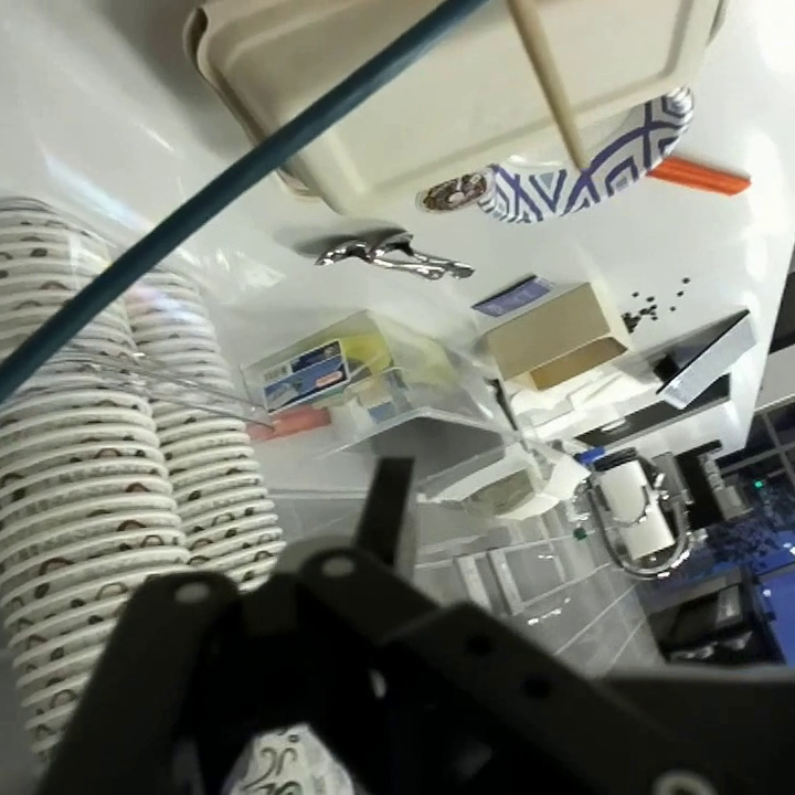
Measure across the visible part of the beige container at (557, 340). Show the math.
True size ≈ 13.7 cm
Opposite edges: (499, 369), (614, 312)
Apparent size = √((614 − 499)² + (369 − 312)²) = 128 px
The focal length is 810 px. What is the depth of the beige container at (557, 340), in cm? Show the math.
Distance = focal length × true size ÷ apparent size = 810 × 13.7 ÷ 128 = 86.7 cm
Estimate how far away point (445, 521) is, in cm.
119.7
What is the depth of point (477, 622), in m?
0.095
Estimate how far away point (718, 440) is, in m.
3.057
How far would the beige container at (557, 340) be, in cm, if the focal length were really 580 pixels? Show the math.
Distance = focal length × true size ÷ apparent size = 580 × 13.7 ÷ 128 = 62.1 cm
